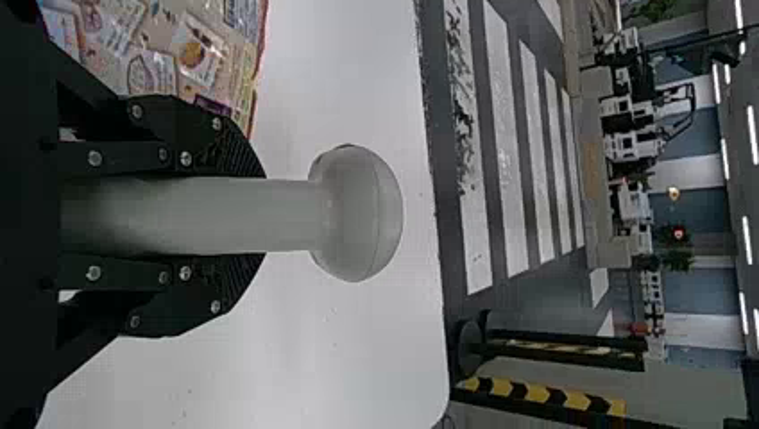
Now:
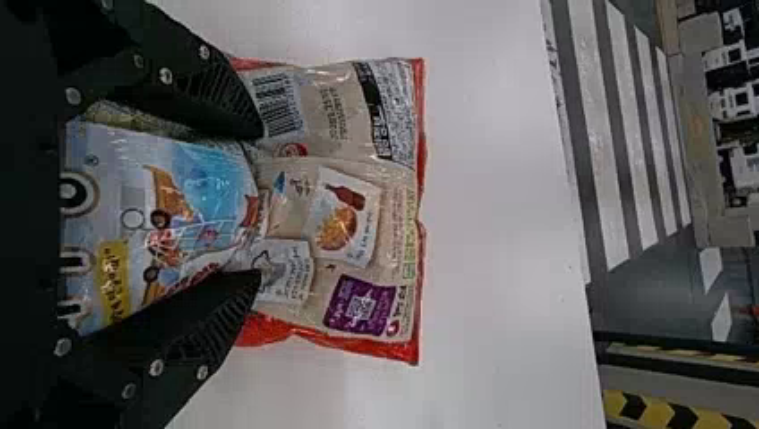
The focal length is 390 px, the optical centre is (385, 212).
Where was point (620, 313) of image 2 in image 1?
[517, 317]
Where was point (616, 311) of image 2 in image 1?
[513, 315]
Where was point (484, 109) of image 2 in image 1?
[338, 42]
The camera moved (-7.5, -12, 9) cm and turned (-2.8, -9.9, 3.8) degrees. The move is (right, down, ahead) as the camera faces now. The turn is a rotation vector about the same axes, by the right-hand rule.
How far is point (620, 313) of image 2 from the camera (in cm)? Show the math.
Same point in image 1: (517, 317)
Lens distortion: small
With the camera's turn undone = (517, 317) rotated by (2.8, 9.9, -3.8) degrees = (602, 292)
Shift in y = 292 − 313 = -21 px
Pixels from centre = 292 − 212 = 80 px
Depth = (focal length × move down − pixels from centre × move ahead) / shift = (390 × (-12) − 80 × 9) / (-21) = (-4680 − 720) / (-21) = -5400 / (-21) = 257.1 cm
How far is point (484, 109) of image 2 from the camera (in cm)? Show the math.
Same point in image 1: (338, 42)
Lens distortion: small
With the camera's turn undone = (338, 42) rotated by (2.8, 9.9, -3.8) degrees = (393, 22)
Shift in x = 393 − 484 = -91 px
Pixels from centre = 393 − 385 = 8 px
Depth = (focal length × move right − pixels from centre × move ahead) / shift = (390 × (-7.5) − 8 × 9) / (-91) = (-2925 − 72) / (-91) = -2997 / (-91) = 32.9 cm
